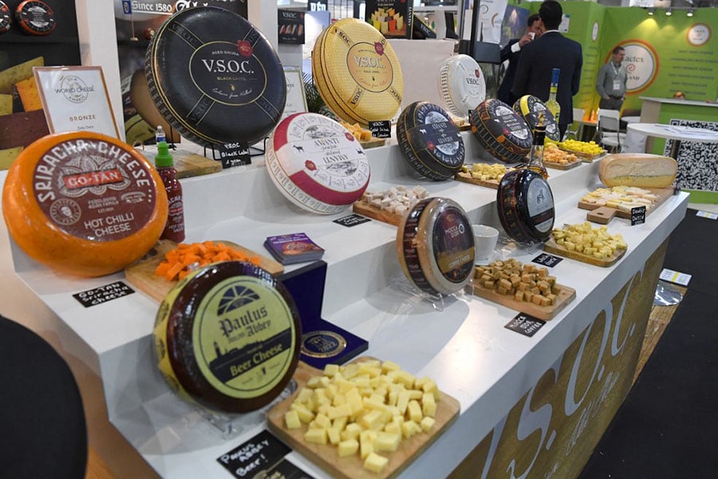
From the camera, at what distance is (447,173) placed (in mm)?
2414

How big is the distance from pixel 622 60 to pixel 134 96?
9347mm

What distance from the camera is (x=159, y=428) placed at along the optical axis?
3.50 feet

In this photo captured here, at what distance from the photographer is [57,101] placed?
61.0 inches

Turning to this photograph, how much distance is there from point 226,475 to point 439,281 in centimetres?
82

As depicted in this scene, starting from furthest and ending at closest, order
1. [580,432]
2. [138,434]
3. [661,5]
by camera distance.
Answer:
[661,5], [580,432], [138,434]

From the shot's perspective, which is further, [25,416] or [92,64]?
[92,64]

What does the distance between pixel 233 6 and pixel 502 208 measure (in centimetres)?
347

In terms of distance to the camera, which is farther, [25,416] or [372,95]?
[372,95]

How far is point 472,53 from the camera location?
413 cm

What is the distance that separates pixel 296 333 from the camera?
42.2 inches

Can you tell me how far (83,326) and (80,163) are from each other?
1.30 feet

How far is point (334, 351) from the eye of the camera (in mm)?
1316

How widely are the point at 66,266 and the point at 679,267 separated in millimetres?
4881

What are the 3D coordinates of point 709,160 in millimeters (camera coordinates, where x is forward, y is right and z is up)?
(6781, 4358, 987)

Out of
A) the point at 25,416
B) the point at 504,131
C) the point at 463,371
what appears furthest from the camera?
the point at 504,131

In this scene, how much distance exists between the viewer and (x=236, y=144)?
1.83 m

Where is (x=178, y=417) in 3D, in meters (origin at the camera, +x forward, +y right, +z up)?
(1.10, -0.36, -0.36)

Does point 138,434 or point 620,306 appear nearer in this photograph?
point 138,434

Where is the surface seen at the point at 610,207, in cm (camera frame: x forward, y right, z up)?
(262, 121, 15)

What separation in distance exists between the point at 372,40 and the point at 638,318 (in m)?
1.96

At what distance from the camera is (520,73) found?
463 cm

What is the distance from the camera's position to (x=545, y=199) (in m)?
2.09
